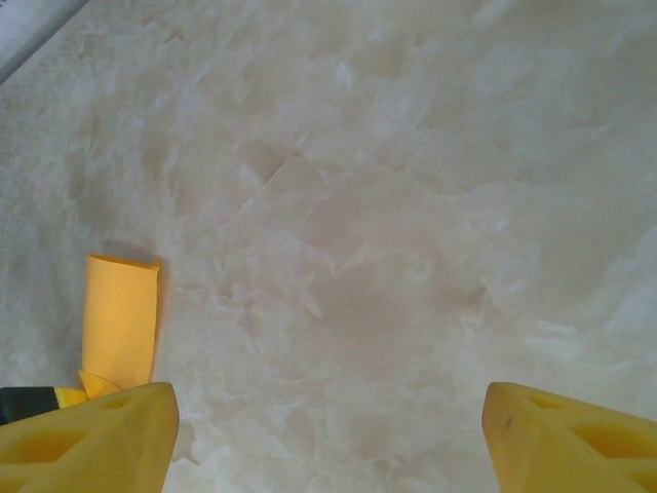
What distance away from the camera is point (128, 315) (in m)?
0.306

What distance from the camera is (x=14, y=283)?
18.05 inches

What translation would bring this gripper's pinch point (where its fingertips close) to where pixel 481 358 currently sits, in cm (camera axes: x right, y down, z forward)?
(6.4, 1.0, 7.7)

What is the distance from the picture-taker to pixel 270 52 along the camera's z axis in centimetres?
26.2

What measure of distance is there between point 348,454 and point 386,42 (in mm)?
213

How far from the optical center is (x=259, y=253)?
248 mm

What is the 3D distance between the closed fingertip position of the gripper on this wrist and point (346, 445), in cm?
12.4

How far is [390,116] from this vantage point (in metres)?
0.207

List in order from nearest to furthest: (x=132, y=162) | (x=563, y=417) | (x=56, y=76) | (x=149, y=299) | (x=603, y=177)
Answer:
(x=563, y=417) → (x=603, y=177) → (x=149, y=299) → (x=132, y=162) → (x=56, y=76)

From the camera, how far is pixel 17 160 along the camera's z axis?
1.626 feet

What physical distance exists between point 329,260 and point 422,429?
0.094m

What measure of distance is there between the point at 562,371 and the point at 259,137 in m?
0.208

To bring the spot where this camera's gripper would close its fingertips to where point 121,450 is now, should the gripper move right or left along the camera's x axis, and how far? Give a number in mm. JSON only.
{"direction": "left", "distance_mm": 37}

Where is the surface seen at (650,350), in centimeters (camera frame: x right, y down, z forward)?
(11.2, 3.5, 13.9)

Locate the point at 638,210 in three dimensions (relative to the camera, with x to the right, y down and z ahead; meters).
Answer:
(0.113, -0.015, 0.146)

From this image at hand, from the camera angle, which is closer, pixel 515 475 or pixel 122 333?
pixel 515 475

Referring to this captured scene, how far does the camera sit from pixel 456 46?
0.191 metres

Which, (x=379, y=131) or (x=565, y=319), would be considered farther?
(x=379, y=131)

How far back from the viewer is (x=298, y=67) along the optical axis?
247 millimetres

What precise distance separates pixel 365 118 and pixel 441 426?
0.156 meters

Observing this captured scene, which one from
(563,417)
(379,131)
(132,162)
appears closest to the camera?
(563,417)

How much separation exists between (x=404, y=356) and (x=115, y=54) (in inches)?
15.23

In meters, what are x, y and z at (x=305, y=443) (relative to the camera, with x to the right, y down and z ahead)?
(-0.012, 0.103, 0.215)

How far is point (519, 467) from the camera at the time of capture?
0.077m

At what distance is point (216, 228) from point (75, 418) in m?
0.208

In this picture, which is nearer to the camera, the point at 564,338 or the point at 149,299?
the point at 564,338

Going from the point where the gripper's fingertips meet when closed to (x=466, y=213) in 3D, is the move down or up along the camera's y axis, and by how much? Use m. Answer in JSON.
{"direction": "up", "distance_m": 0.052}
